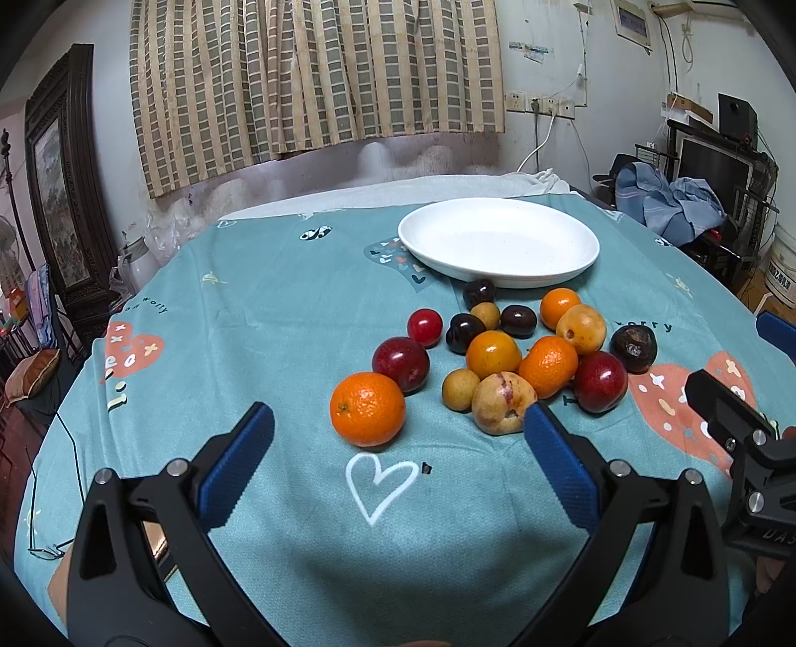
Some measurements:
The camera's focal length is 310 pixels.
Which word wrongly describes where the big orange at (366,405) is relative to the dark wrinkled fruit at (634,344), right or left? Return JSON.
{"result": "right"}
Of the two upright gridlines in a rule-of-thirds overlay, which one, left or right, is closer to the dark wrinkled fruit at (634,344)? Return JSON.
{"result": "right"}
